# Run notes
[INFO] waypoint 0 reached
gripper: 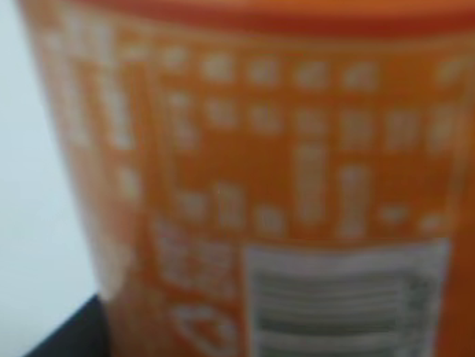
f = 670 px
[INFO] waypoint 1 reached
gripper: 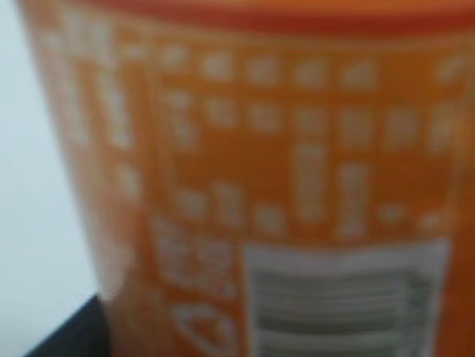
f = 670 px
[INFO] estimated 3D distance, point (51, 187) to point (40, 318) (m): 0.065
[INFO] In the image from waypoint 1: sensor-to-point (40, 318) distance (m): 0.237
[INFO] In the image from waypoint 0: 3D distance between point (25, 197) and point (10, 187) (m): 0.010
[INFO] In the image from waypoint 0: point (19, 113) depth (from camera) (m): 0.327
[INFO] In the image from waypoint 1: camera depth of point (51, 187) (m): 0.286
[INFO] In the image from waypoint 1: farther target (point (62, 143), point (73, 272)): point (62, 143)
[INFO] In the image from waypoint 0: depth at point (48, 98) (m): 0.324
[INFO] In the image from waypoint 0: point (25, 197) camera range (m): 0.283
